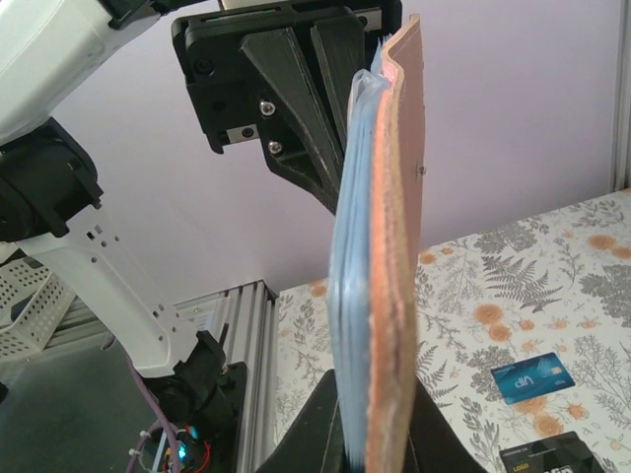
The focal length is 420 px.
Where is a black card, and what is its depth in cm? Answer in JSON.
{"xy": [557, 453], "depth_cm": 43.8}
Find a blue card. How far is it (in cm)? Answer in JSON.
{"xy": [531, 378], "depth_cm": 51.7}
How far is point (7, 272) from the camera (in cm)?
101.0
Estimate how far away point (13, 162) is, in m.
0.34
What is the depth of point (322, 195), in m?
0.16
